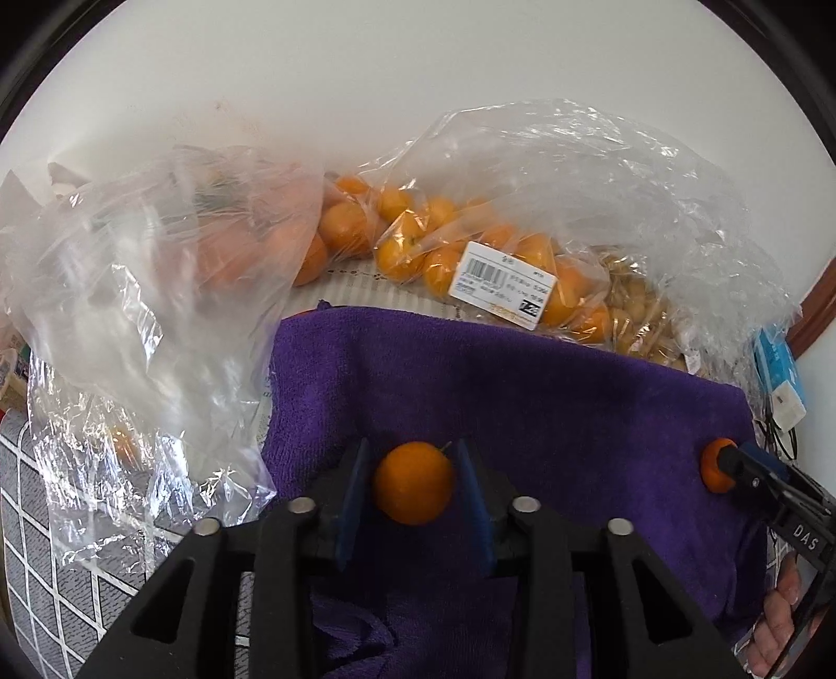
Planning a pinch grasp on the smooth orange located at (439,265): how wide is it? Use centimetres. roughly 1.9 cm
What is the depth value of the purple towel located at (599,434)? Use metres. roughly 0.159 m
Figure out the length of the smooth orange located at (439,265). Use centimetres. roughly 3.1 cm
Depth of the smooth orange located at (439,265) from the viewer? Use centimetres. roughly 18.4 cm
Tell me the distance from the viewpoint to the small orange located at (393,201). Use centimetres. roughly 18.0 cm
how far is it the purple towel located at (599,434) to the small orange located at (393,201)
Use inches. roughly 7.3 in
